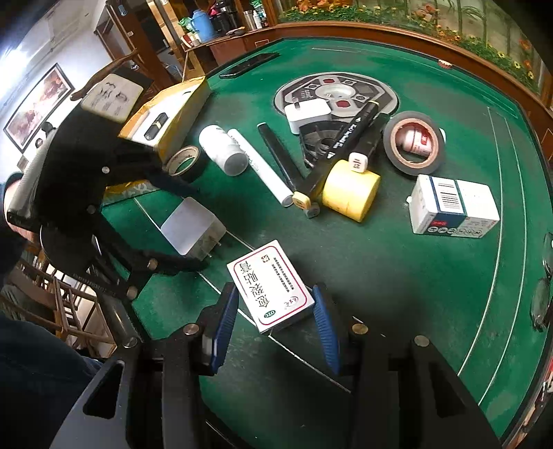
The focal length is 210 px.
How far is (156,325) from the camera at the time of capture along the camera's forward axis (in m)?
0.16

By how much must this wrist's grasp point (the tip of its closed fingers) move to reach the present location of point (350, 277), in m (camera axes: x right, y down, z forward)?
(0.053, -0.004, 0.016)

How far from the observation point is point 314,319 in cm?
13.8

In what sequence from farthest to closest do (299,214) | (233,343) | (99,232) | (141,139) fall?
(141,139)
(299,214)
(233,343)
(99,232)

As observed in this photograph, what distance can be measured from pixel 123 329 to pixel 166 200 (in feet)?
0.52

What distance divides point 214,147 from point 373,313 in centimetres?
21.4

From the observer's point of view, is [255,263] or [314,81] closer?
[255,263]

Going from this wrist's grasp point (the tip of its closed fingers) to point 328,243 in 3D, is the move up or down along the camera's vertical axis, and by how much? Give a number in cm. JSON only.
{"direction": "up", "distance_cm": 2.8}

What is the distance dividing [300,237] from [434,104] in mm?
305

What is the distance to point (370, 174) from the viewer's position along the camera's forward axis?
134mm

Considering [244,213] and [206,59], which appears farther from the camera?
[206,59]

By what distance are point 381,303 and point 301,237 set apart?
81 millimetres

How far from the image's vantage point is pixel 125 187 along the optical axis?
0.771ft

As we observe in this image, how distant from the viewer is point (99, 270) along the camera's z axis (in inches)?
3.91

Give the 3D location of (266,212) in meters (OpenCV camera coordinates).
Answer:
(-0.008, -0.018, 0.188)

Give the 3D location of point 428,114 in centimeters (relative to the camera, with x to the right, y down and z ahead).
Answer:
(21.2, -16.4, 20.4)

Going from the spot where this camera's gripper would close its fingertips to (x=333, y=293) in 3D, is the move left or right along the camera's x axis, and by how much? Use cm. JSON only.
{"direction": "right", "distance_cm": 4.0}

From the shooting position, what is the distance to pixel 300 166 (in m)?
0.20

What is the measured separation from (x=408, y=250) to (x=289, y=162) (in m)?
0.13

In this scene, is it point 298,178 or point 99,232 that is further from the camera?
point 298,178

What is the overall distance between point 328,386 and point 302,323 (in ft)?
0.17

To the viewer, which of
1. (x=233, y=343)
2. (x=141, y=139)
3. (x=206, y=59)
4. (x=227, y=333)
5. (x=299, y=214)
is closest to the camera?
(x=227, y=333)

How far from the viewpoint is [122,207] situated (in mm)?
259

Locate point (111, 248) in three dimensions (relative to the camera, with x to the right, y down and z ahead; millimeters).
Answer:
(-109, 11, 110)

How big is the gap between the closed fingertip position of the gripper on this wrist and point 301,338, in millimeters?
41

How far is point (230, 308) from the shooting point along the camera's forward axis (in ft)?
0.31

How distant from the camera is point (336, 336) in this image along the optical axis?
0.234 ft
